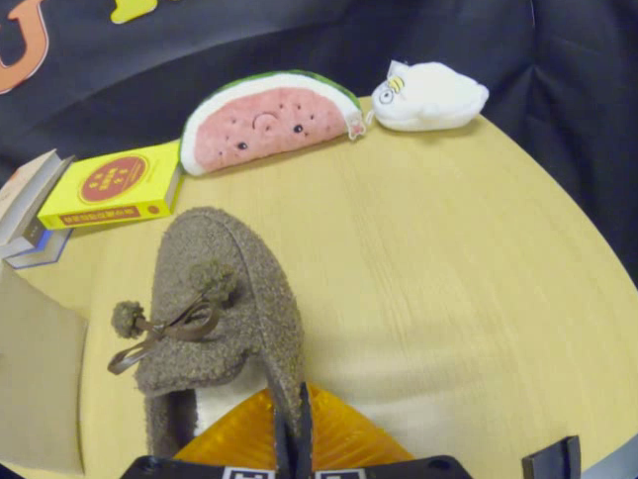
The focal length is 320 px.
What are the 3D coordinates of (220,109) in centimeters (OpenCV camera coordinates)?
(-14.7, -22.6, 42.8)

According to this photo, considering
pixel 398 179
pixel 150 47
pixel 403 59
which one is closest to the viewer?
pixel 398 179

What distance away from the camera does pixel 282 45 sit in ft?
1.976

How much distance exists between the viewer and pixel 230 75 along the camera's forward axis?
2.089ft

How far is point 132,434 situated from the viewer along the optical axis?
0.734 ft

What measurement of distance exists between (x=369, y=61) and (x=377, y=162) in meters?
0.428

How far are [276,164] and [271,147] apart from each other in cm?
3.4

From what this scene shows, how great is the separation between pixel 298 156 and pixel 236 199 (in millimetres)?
133

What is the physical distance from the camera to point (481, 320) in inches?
10.75

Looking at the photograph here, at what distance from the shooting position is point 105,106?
0.601m

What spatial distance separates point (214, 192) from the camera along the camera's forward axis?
47.2 cm

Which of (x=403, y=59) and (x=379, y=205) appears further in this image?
(x=403, y=59)

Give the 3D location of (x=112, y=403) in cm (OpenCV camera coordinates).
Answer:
(-22.7, 20.8, 25.0)

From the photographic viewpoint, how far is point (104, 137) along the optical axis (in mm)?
661

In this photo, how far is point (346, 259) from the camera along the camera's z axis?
350 millimetres

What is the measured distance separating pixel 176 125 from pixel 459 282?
743 mm

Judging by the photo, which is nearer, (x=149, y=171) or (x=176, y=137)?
(x=149, y=171)

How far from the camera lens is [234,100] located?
424mm

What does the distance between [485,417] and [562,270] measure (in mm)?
210

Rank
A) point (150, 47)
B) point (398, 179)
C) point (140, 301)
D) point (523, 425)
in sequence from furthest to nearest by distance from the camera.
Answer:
point (150, 47)
point (398, 179)
point (140, 301)
point (523, 425)

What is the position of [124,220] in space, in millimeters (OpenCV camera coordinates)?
(-307, -36, 436)

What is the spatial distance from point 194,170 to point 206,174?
0.084ft

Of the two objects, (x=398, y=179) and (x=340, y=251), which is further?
(x=398, y=179)
